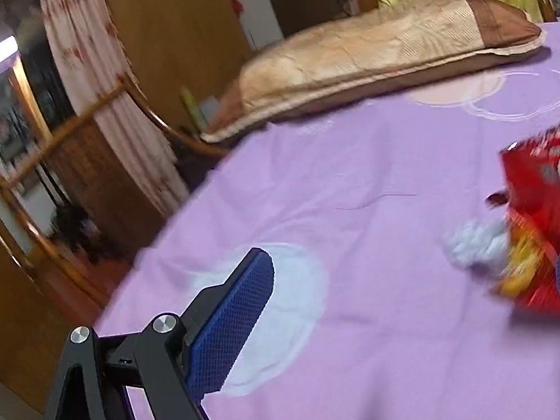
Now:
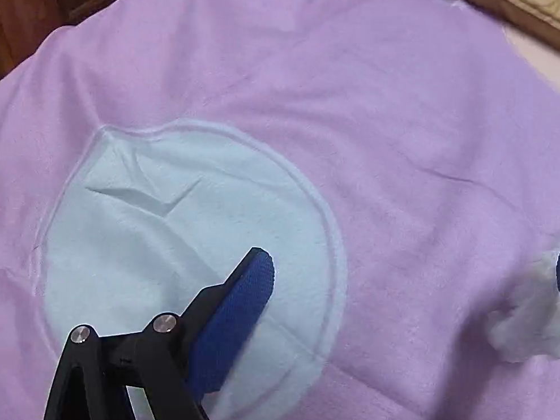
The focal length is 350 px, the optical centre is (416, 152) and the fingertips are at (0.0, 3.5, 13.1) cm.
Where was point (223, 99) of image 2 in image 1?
[247, 233]
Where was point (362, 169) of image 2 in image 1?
[325, 225]
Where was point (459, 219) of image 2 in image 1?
[375, 218]
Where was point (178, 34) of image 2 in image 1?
[211, 219]
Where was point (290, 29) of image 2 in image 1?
[271, 184]
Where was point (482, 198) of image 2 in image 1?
[388, 201]
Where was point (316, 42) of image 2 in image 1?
[288, 182]
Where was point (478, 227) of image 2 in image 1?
[389, 216]
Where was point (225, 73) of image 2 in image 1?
[244, 222]
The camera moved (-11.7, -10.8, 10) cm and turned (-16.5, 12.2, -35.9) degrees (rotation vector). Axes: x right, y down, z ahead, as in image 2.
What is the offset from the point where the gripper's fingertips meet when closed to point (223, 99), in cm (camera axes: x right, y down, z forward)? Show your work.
In image 1: (247, 233)
Lens distortion: large, but it mostly cancels out here
Corrected for the turn = (247, 233) rotated by (16.5, -12.2, 35.9) degrees = (156, -18)
Disparity in y = -18 - 99 = -117 px
Pixels from centre = -18 - 152 = -170 px
Depth = (focal length * move down - pixels from centre * move ahead) / disparity = (350 * (-10.8) - (-170) * 10) / (-117) = (-3780 - (-1700)) / (-117) = -2080 / (-117) = 17.8 cm
Right of the camera ~ -11.1 cm
Down from the camera ~ -3.1 cm
From the fingertips = (right, down, depth) - fingertips = (-11.1, -3.1, 17.8) - (0.0, 3.5, 13.1) = (-11.1, -6.6, 4.7) cm
Between the fingers? no
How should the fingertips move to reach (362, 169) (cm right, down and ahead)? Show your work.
In image 1: (325, 225)
Lens distortion: small
Corrected for the turn = (325, 225) rotated by (16.5, -12.2, 35.9) degrees = (246, 33)
Disparity in y = 33 - 169 = -136 px
Pixels from centre = 33 - 152 = -119 px
Depth = (focal length * move down - pixels from centre * move ahead) / disparity = (350 * (-10.8) - (-119) * 10) / (-136) = (-3780 - (-1190)) / (-136) = -2590 / (-136) = 19.0 cm
Right of the camera = (x - centre x) * depth / focal length = (362 - 416) * 19.0 / 350 = -2.9 cm
Down from the camera = (y - centre y) * depth / focal length = (169 - 152) * 19.0 / 350 = 0.9 cm
From the fingertips = (right, down, depth) - fingertips = (-2.9, 0.9, 19.0) - (0.0, 3.5, 13.1) = (-2.9, -2.6, 5.9) cm
Between the fingers? no
